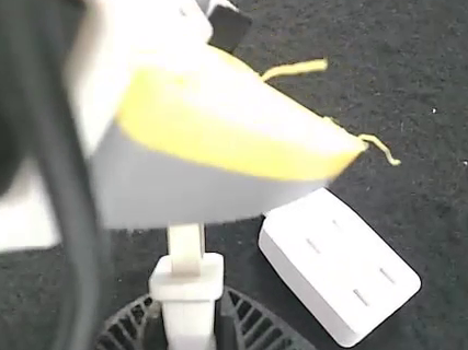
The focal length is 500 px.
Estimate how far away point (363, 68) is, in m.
0.21
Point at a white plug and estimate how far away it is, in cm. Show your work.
Location: (331, 259)
Edges: (294, 294), (371, 228)
Size in the image = √((371 − 294)² + (294 − 228)²) = 101 px
Actual size ≈ 3.3 cm
Depth = focal length × actual size / size in the image = 500 × 3.3 / 101 = 16.3 cm
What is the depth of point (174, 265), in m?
0.11
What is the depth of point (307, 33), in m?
0.22
